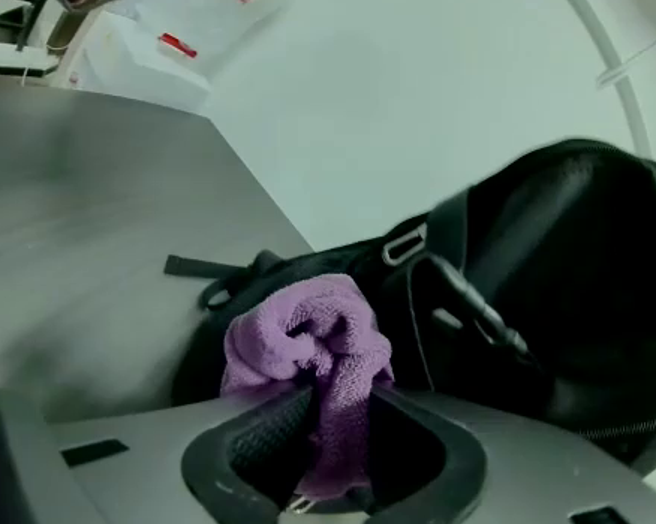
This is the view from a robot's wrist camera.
Question: The surface at 298,331 vs the surface at 327,201, which is nearer the lens?
Answer: The surface at 298,331 is closest.

Question: Range to the surface at 274,123 in millimetres?
Answer: It's 609 millimetres away.

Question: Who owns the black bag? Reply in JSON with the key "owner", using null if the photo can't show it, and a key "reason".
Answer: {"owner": null, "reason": "can't tell from the photo"}

Question: Depth ordering question: the surface at 187,163 in front of the cloth near 303,333 relative to the camera? Write 1 for yes and 0 for no.
Answer: 0

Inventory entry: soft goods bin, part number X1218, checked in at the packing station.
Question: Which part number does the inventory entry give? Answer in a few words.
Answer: X1218

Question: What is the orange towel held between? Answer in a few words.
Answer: The towel is purple; it's between the gripper's fingers.

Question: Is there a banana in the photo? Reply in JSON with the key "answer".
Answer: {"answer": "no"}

Question: How far from the camera would you say the surface at 169,225 is in millimetres?
Answer: Looks like 307 millimetres.

